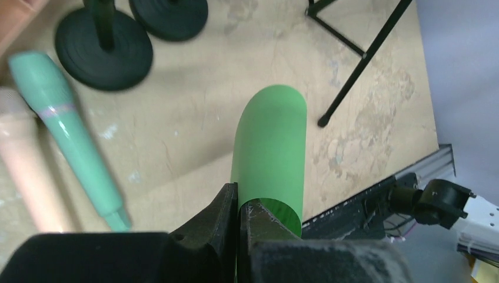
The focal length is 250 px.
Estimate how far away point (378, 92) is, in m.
0.594
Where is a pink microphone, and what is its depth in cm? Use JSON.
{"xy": [21, 153], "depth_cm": 26.8}
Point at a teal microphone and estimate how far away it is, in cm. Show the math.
Pixel: (39, 76)
Edge pixels: (21, 53), (128, 218)
Apparent size = √((128 − 21)² + (218 − 53)²) = 197 px
Physical size ≈ 22.8 cm
Distance = focal length × physical size / apparent size = 250 × 22.8 / 197 = 28.9 cm
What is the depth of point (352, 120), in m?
0.553
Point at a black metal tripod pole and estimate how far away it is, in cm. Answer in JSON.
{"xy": [397, 13], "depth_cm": 33.5}
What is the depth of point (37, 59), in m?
0.276
